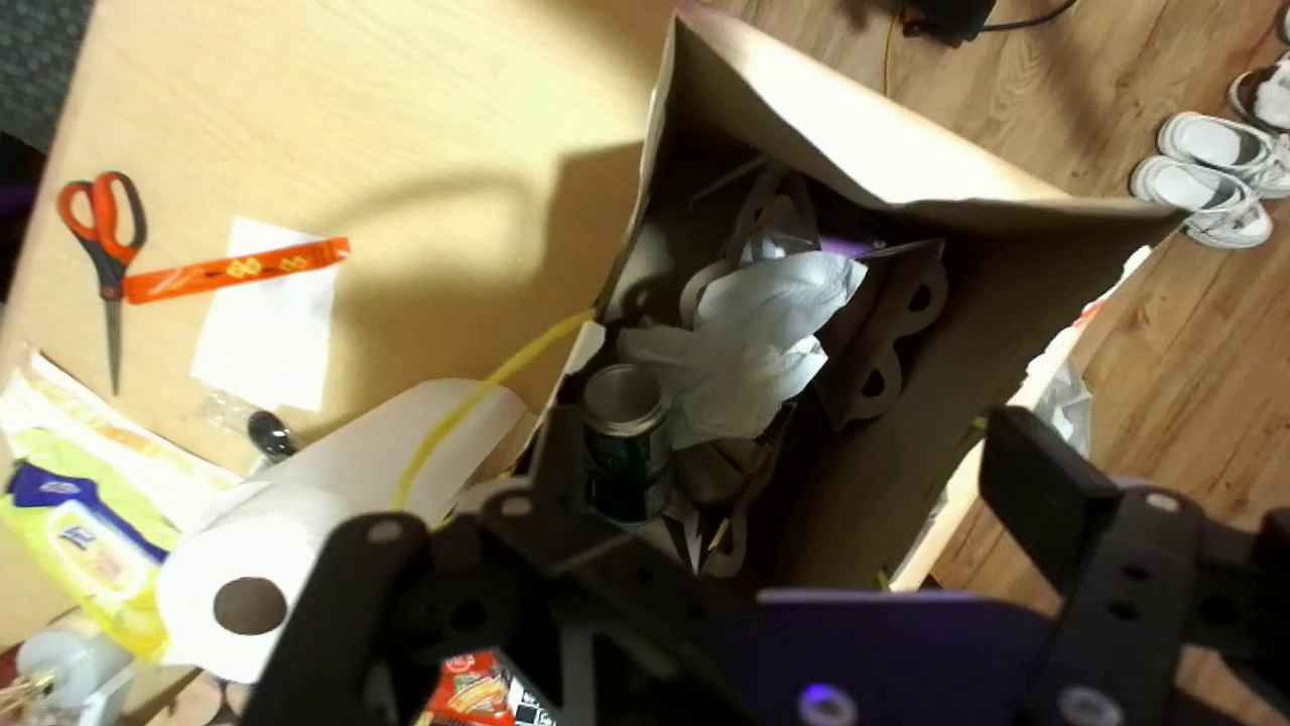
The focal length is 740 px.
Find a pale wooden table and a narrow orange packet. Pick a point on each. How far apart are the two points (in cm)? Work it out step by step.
Pale wooden table: at (454, 101), depth: about 63.8 cm
Narrow orange packet: at (217, 275), depth: about 67.8 cm
Difference in the image plane: about 27.0 cm
Depth difference = 67.8 - 63.8 = 4.0 cm
Straight-line distance = sqrt(difference in the image plane^2 + depth difference^2) = sqrt(27.0^2 + 4.0^2) = 27.3 cm
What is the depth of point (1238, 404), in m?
1.436
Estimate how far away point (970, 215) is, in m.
0.338
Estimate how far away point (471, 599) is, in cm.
11.3
